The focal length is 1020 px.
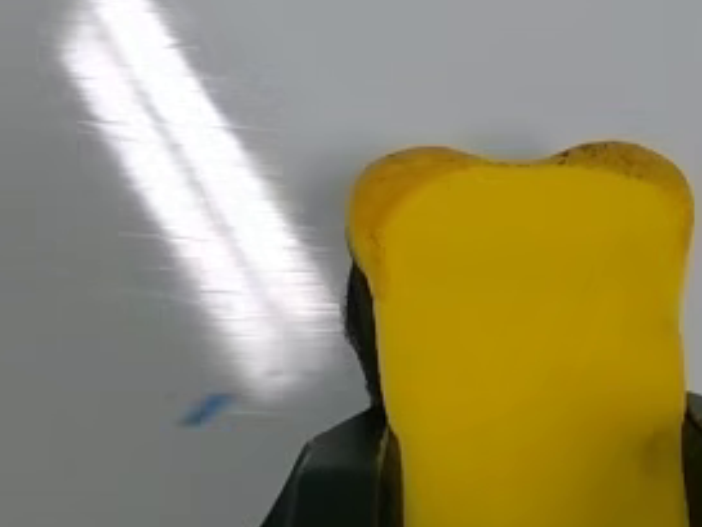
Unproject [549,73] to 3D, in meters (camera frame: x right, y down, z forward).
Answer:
(0.026, -0.025, 0.134)

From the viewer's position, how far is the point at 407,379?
0.090 metres

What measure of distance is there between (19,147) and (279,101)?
0.105 ft

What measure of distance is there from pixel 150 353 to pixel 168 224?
16 mm

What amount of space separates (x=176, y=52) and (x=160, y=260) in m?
0.027

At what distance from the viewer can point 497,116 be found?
0.435 feet

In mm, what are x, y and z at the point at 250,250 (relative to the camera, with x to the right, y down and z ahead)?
(-12, -1, 127)

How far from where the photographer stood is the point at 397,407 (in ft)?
0.294

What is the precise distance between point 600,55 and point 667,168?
39 mm

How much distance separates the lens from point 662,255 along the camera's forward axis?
0.311 feet

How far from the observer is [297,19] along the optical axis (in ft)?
0.445

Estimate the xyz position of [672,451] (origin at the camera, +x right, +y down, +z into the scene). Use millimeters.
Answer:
(29, 17, 88)

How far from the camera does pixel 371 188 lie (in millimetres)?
99

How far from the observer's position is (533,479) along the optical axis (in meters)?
0.086

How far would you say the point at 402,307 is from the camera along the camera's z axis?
0.093 meters

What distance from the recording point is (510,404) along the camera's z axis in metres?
0.089

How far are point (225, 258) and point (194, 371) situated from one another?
1.4 centimetres
